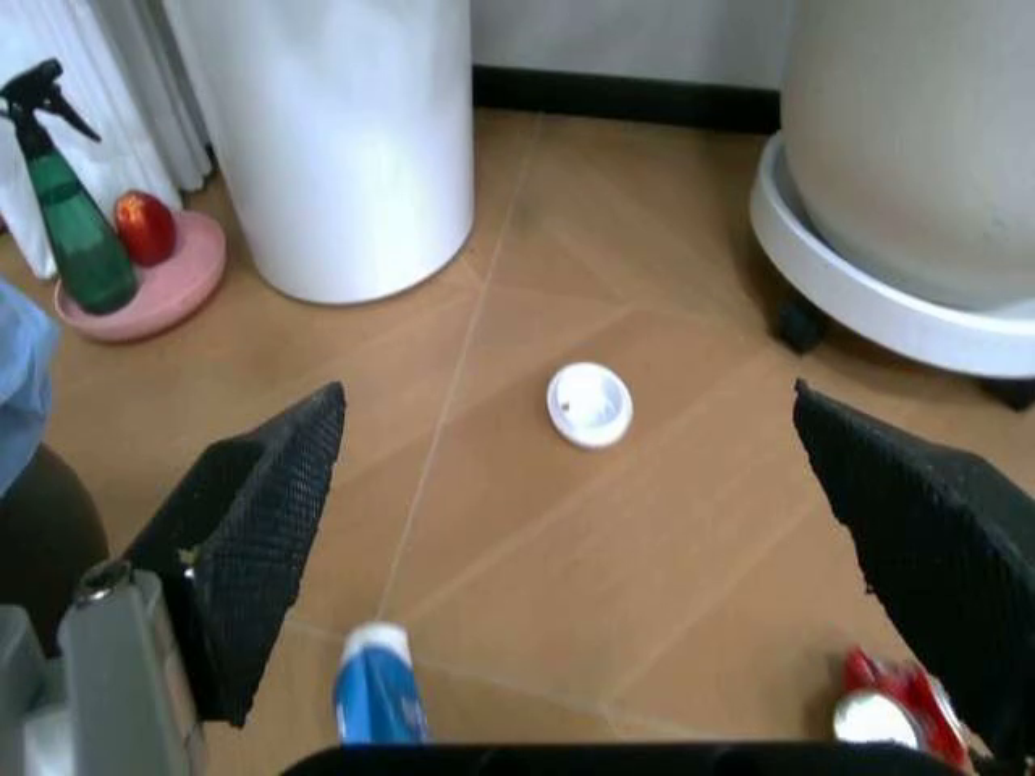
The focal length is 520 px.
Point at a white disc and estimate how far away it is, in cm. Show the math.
Pixel: (591, 403)
Edges: (547, 405), (633, 405)
Apparent size = 633 − 547 = 86 px
Actual size ≈ 9.4 cm
Distance from the camera = focal length × actual size ÷ apparent size = 520 × 9.4 ÷ 86 = 56.8 cm
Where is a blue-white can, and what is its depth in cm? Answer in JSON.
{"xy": [375, 708], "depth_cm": 36.3}
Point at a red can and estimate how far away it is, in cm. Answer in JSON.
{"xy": [882, 713], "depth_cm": 35.4}
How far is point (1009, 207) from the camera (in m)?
0.44
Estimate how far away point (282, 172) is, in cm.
60.1
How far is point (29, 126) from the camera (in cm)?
58.7
